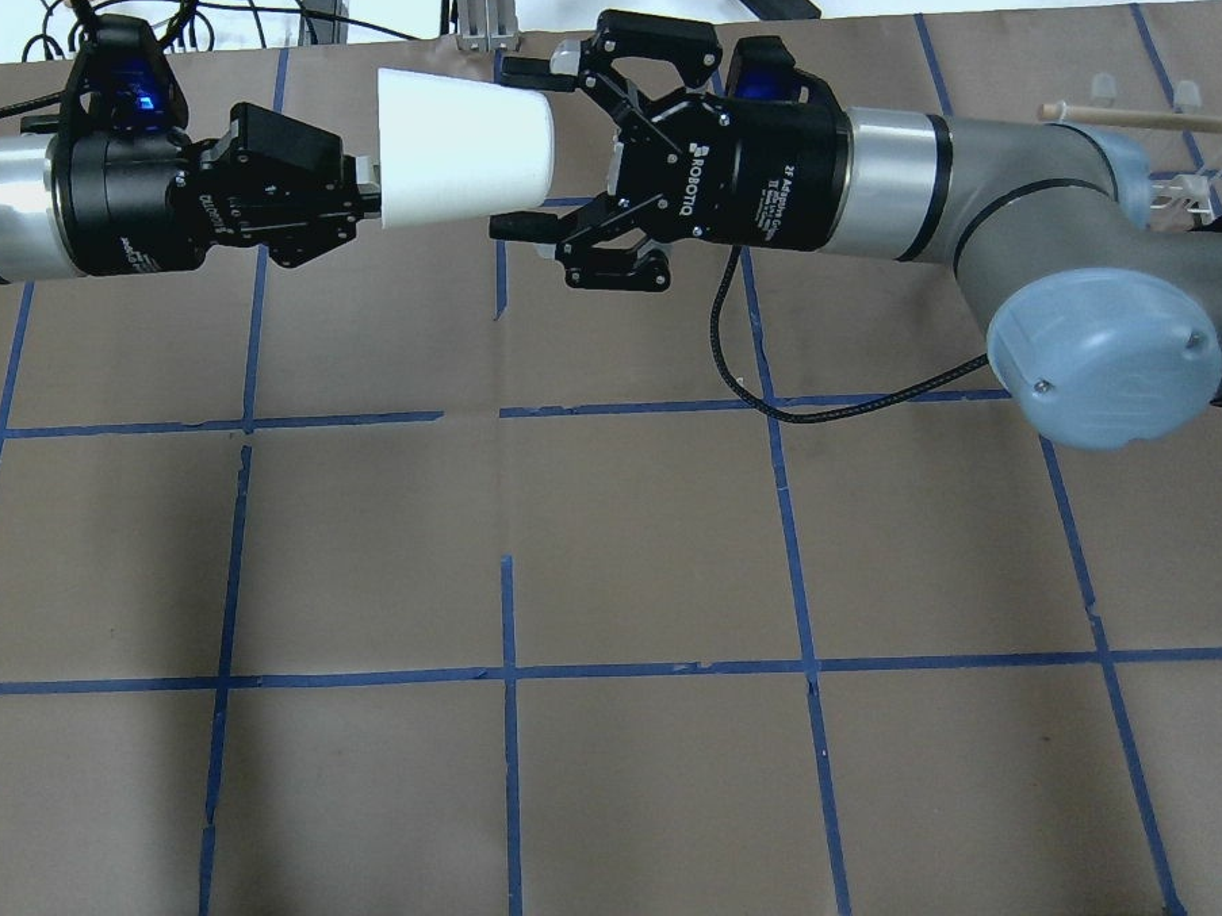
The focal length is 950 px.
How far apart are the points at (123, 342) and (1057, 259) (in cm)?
80.7
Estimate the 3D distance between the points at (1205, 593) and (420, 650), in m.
0.654
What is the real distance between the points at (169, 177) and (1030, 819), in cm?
75.5
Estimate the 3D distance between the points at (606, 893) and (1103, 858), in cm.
37.3
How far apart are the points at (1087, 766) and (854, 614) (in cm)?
20.0
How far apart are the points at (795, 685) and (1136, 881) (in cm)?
27.1
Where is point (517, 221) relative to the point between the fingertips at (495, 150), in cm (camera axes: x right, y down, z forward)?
1.2, 3.1, 2.7
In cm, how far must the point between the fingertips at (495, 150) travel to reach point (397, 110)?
7.4
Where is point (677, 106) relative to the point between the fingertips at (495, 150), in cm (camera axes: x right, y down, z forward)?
8.9, -1.3, -3.2
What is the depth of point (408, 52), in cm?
108.3
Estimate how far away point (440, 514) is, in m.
0.845
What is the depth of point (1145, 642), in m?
0.769
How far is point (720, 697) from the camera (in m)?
0.768
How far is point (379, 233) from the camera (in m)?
0.980
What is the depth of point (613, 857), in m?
0.719
